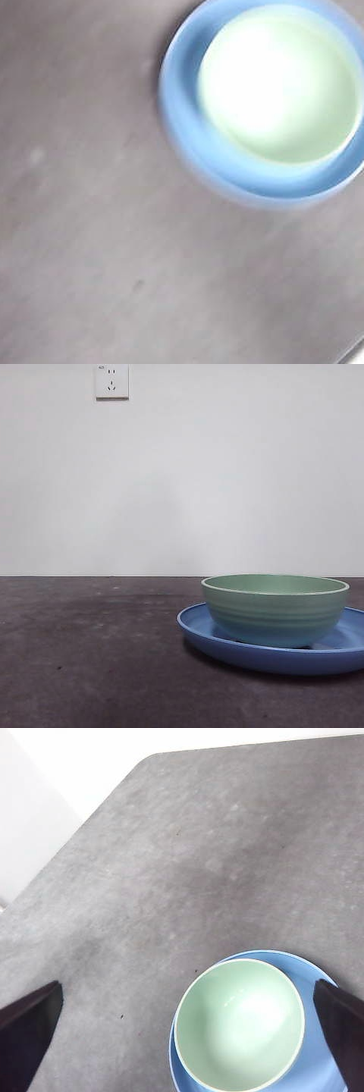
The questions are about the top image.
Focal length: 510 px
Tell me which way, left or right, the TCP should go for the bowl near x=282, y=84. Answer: right
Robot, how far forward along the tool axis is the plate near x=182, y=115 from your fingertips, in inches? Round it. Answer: about 12 in
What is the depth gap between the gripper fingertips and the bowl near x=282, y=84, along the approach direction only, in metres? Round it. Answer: about 0.34 m
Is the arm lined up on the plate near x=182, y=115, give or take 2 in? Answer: no
